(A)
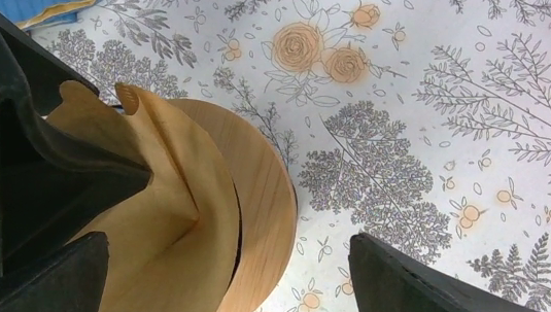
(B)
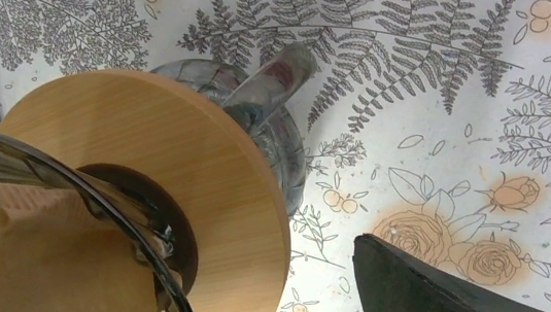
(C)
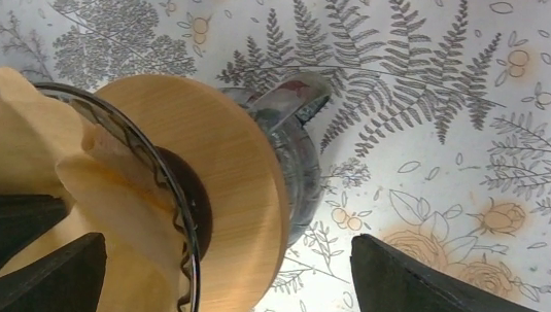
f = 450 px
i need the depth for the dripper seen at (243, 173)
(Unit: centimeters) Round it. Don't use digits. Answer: eighteen centimetres
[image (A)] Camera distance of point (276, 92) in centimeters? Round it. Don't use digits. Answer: thirty-six centimetres
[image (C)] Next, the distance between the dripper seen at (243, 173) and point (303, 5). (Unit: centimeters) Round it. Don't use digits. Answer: fourteen centimetres
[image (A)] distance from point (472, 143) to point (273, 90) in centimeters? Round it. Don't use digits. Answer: fifteen centimetres
